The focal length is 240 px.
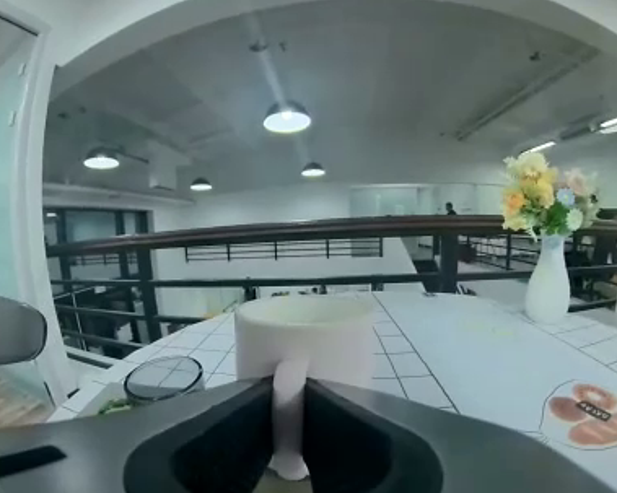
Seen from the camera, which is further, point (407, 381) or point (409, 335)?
point (409, 335)

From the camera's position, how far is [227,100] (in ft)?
11.457

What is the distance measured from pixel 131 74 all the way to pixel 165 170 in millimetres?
2016

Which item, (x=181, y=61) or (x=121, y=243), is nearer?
(x=121, y=243)

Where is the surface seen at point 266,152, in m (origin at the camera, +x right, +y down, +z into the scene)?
(-0.879, -2.017, 5.060)

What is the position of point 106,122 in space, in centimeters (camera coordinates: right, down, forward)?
(-340.6, -219.9, 325.9)

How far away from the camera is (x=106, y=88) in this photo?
2541 mm

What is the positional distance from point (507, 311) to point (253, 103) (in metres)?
4.250

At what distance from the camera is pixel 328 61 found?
2.935 m

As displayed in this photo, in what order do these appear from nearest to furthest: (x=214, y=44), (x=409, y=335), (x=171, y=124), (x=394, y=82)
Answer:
(x=409, y=335)
(x=214, y=44)
(x=394, y=82)
(x=171, y=124)

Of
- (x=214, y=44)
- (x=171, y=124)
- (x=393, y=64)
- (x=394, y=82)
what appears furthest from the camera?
(x=171, y=124)

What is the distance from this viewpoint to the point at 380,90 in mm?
3598

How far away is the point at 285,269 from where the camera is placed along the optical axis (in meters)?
5.772

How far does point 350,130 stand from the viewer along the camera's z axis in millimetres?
4726

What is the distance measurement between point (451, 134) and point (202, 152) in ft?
17.378

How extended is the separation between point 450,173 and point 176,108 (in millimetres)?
5543

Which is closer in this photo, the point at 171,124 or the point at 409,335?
the point at 409,335

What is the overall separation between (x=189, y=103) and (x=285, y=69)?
1600 millimetres

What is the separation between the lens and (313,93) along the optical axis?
142.94 inches

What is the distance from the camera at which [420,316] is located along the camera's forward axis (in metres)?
0.526

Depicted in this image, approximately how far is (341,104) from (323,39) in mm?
1479

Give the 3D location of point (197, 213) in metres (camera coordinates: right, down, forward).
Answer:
(-2.694, -0.824, 5.696)

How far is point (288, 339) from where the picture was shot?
0.366 ft
